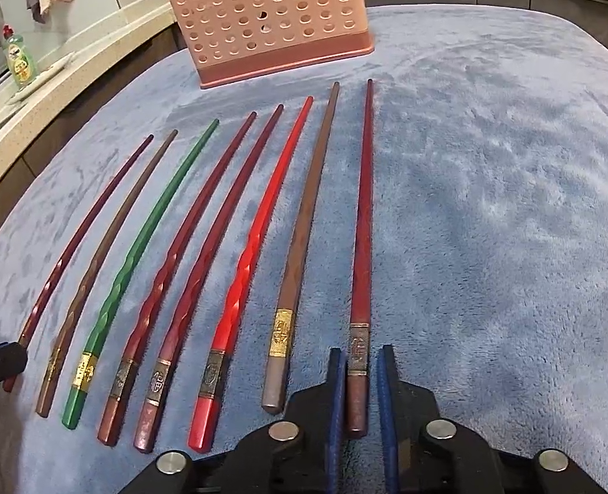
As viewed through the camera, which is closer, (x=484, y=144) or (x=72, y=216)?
(x=484, y=144)

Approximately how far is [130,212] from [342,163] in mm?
148

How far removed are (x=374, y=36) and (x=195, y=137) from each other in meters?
0.23

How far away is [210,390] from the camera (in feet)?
0.41

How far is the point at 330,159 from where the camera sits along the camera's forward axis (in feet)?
0.67

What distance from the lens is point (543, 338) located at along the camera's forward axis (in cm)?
10.5

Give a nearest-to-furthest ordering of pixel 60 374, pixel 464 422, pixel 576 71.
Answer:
pixel 464 422
pixel 60 374
pixel 576 71

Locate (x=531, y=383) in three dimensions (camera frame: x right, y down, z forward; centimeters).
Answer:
(7.3, 4.5, 9.7)

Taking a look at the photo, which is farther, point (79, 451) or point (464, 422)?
point (79, 451)

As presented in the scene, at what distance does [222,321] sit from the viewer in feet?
0.48

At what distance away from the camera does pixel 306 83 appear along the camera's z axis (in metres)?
0.29

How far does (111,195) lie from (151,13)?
77.8 centimetres

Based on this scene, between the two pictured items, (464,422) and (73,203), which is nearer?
(464,422)

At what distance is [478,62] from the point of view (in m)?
0.26

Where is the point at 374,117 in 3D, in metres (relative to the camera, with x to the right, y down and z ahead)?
(0.043, -0.085, 0.223)

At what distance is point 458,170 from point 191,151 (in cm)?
18.6

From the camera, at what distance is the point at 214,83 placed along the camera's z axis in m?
0.35

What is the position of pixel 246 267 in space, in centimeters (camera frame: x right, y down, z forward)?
(-2.6, 0.9, 16.2)

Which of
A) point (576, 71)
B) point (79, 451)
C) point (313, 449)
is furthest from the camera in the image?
point (576, 71)

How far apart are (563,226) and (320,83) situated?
221 millimetres

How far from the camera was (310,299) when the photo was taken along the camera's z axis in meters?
0.15

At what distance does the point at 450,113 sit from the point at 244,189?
0.446ft

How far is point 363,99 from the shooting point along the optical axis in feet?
0.80
